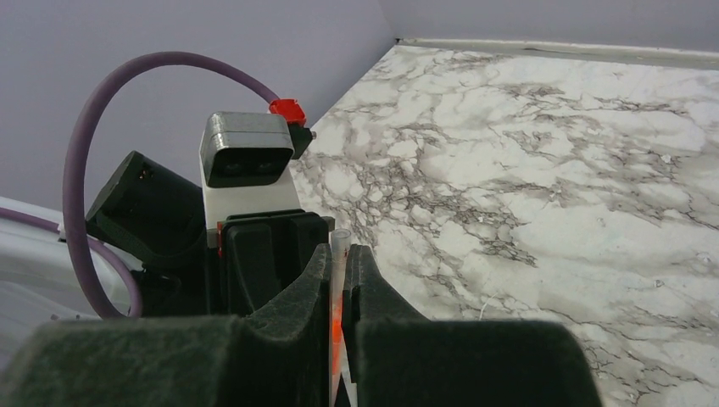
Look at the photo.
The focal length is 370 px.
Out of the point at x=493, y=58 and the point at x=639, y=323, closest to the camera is the point at x=639, y=323.
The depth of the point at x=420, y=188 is 53.7 centimeters.
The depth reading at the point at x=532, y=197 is 44.3 centimeters.
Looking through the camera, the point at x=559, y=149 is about 46.6 centimeters away.
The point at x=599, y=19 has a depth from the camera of 52.7 centimeters.
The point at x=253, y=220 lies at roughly 20.4 centimeters from the camera.
